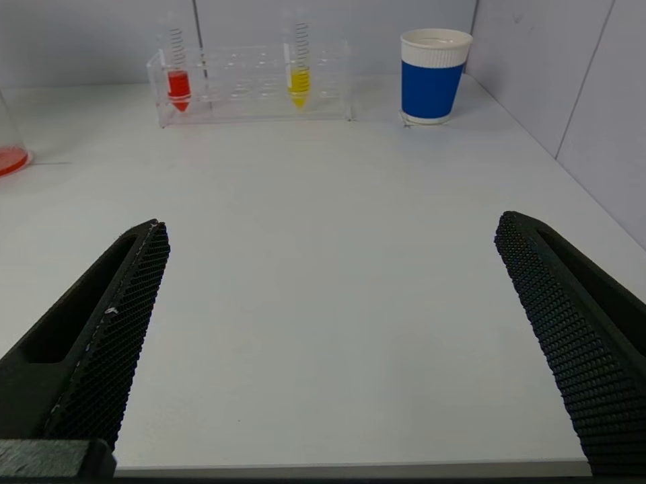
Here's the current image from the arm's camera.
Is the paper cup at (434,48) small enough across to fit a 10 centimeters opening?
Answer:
yes
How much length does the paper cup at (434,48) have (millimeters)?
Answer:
close to 109 millimeters
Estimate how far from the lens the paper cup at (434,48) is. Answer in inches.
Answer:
Looks like 17.9 inches.
